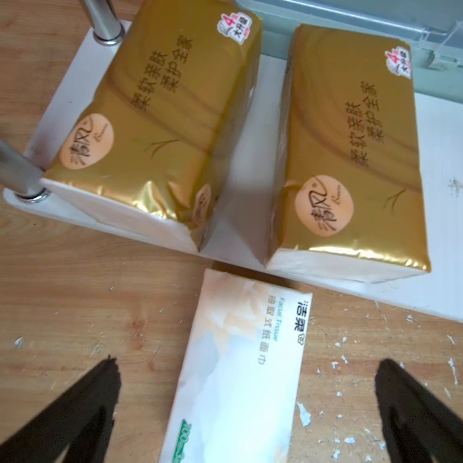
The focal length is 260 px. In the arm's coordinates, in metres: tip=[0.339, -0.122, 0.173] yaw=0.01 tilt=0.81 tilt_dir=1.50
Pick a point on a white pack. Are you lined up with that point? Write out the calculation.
White pack: at (222, 404)
Going straight down, the gripper lands at: (232, 345)
Error right in the image ≈ -0.006 m
Error up in the image ≈ -0.036 m
Image right, in the arm's axes = (cos(yaw), sin(yaw)) = (cos(0.01), sin(0.01)) = (1.000, 0.010)
Image up, in the arm's axes = (-sin(yaw), cos(yaw)) = (-0.010, 1.000)
Move = error right · image right + error up · image up = -0.006 · (1.000, 0.010) + (-0.036) · (-0.010, 1.000) = (-0.006, -0.036) m
Target = tip + move = (0.339, -0.122) + (-0.006, -0.036) = (0.333, -0.158) m
Length of the move = √((-0.006)² + (-0.036)²) = 0.036 m
Lined up (within 0.02 m)? 0.036 ≥ 0.02, so no
